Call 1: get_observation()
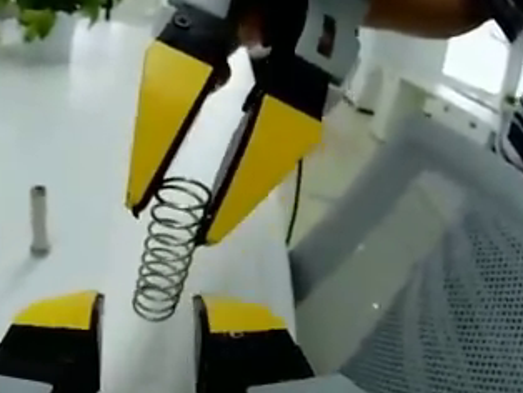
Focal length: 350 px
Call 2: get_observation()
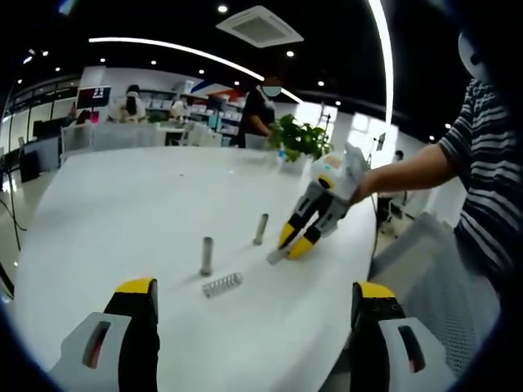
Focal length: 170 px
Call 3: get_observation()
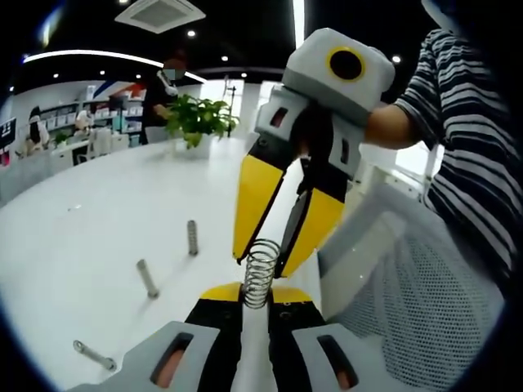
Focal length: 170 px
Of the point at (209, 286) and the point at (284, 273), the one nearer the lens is the point at (284, 273).
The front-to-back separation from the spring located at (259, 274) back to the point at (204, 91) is 425.7 centimeters.
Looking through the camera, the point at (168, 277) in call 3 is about 19.4 centimeters away.
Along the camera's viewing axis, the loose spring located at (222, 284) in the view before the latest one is 19.7 centimeters out.
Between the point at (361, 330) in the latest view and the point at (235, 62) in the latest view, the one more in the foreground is the point at (361, 330) in the latest view.
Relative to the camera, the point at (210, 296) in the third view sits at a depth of 8.2 centimeters.
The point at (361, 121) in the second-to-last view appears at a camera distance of 392.2 centimeters.
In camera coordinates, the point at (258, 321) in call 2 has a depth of 16.0 centimeters.
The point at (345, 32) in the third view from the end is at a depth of 13.1 centimeters.
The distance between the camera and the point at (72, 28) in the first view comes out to 67.2 centimeters.
